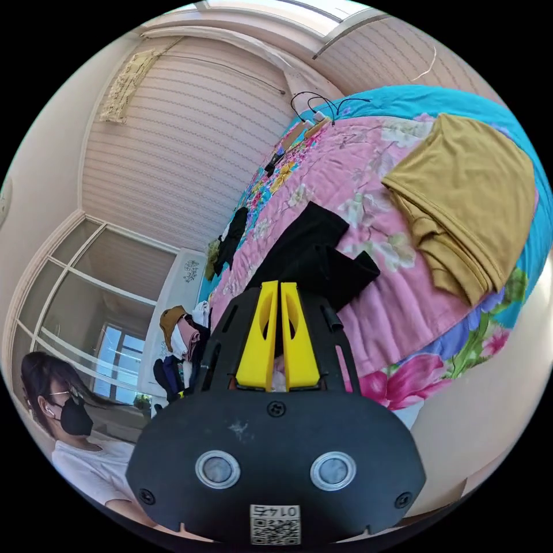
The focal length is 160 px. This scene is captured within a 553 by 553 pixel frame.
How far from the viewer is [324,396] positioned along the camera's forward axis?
0.154 feet
